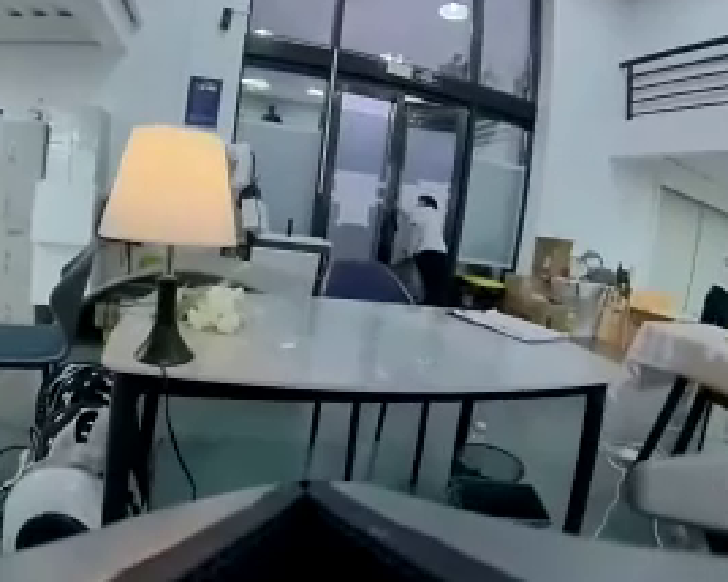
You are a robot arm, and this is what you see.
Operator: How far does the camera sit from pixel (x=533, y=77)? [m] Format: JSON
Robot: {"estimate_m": 4.70}
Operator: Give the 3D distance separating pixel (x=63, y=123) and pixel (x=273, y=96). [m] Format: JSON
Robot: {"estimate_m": 1.98}
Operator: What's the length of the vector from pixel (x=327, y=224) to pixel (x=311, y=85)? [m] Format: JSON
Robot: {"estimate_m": 1.43}
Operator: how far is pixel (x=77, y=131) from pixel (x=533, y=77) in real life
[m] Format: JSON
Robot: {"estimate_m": 5.06}
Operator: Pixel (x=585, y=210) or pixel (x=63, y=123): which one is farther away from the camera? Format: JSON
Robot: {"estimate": "pixel (x=585, y=210)"}
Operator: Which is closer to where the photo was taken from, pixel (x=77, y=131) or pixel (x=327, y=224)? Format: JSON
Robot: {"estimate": "pixel (x=77, y=131)"}
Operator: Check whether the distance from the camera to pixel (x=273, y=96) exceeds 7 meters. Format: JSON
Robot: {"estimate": false}
